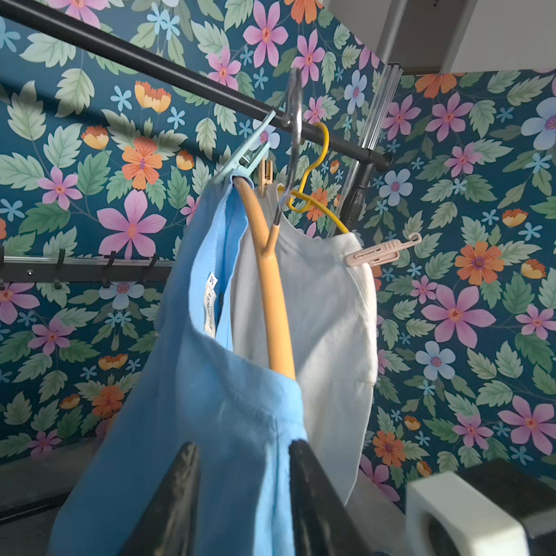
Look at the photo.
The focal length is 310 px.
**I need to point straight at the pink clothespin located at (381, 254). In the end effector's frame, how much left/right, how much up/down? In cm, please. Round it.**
Right: 15 cm, then down: 5 cm.

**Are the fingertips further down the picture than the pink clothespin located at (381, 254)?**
Yes.

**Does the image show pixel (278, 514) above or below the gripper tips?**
Below.

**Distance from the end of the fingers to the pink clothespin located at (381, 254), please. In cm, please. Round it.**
30 cm.

